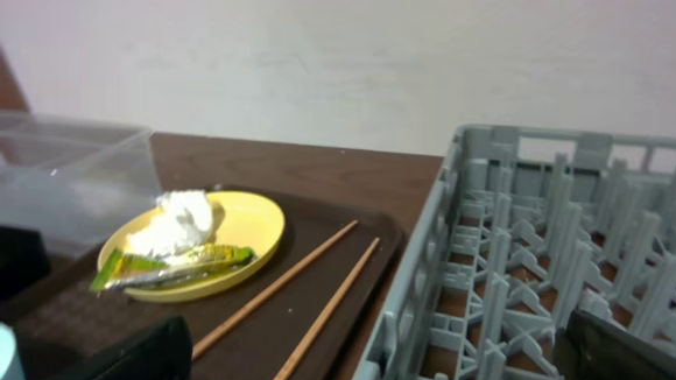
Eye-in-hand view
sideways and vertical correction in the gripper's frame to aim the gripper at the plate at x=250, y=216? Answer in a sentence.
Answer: The in-plane displacement from the gripper axis to the plate at x=250, y=216 amounts to 5.7 inches to the left and 4.9 inches down.
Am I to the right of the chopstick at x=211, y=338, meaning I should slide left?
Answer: Yes
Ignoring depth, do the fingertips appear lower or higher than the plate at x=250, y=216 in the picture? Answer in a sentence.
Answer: In the picture, the fingertips appear lower than the plate at x=250, y=216.
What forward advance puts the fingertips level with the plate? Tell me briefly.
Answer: 13.1 inches along the approach axis.
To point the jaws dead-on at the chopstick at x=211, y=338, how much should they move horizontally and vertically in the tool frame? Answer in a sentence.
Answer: Go 5.0 inches to the left and 5.9 inches down.
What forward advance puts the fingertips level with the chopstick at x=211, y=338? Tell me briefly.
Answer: Looks like 6.3 inches.
